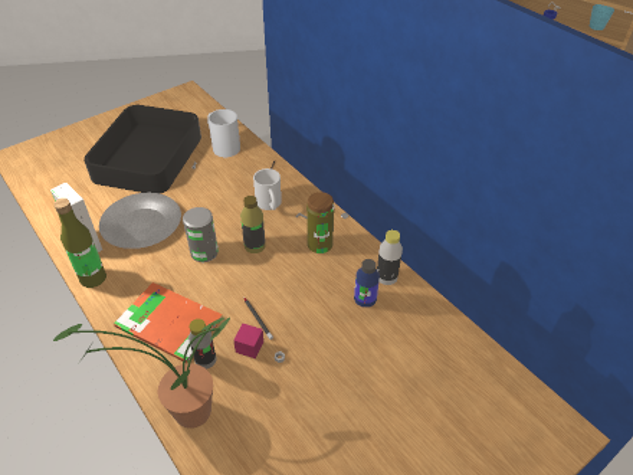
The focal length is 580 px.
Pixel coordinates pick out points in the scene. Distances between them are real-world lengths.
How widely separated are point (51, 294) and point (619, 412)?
197.1cm

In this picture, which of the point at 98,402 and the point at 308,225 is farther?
the point at 98,402

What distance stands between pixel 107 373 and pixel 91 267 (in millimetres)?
883

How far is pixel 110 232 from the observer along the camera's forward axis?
1404 mm

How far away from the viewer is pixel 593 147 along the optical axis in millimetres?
1170

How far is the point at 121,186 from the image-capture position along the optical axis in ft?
5.01

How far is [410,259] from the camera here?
74.13 inches

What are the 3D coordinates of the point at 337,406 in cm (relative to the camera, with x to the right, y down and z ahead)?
(3.9, 32.2, 110.0)

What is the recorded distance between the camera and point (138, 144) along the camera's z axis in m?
1.67

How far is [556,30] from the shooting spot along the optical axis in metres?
1.13

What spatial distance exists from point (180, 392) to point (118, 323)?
281 millimetres

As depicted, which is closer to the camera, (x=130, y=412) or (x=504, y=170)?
(x=504, y=170)

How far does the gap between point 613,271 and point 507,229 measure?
278mm

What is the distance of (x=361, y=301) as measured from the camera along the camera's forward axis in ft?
4.11

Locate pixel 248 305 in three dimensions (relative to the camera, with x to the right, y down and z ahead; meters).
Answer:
(-0.149, 0.149, 1.258)

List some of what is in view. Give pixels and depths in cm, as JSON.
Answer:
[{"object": "plate", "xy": [140, 220], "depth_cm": 144.5}, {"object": "bottle", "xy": [252, 225], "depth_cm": 130.8}]

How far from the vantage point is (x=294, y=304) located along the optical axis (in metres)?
1.27

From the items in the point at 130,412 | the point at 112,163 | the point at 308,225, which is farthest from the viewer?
the point at 130,412
